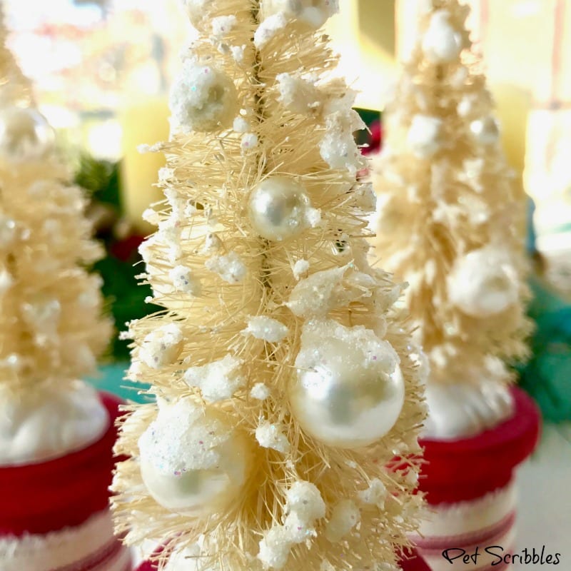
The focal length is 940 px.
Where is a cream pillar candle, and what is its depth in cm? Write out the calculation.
Pixel: (137, 163)
Opposite edges: (135, 228), (147, 96)
Size in pixels = √((147 - 135)² + (228 - 96)²) = 133 px
Physical size ≈ 9.5 cm
Distance = focal length · physical size / size in pixels = 940 · 9.5 / 133 = 67.1 cm
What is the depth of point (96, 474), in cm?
46.2
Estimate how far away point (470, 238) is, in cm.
47.7
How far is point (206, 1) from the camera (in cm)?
36.3
